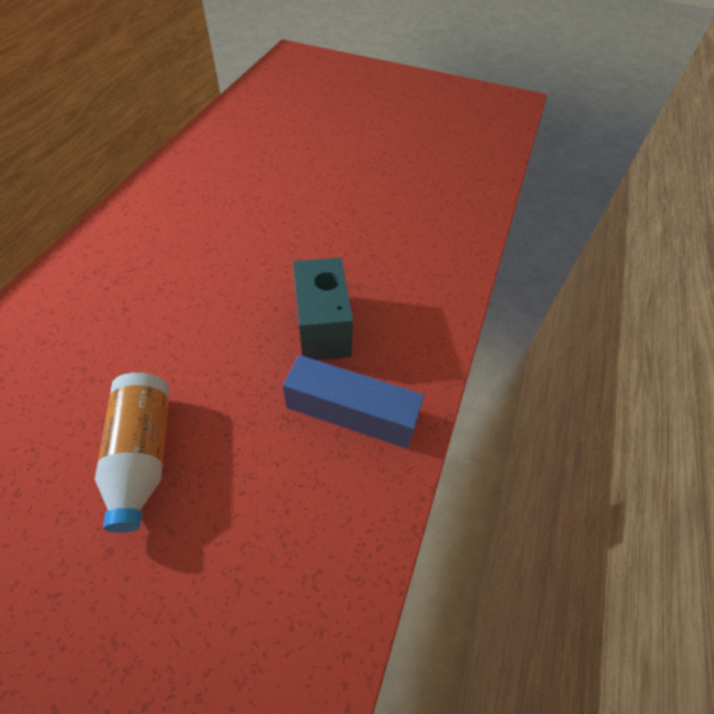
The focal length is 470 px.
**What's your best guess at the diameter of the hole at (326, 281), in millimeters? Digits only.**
30

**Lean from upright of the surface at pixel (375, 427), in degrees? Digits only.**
0

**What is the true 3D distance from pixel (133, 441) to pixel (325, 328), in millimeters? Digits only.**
221

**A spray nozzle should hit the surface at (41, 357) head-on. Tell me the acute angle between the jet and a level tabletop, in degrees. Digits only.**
90

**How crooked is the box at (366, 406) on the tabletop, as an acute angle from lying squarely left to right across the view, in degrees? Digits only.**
19

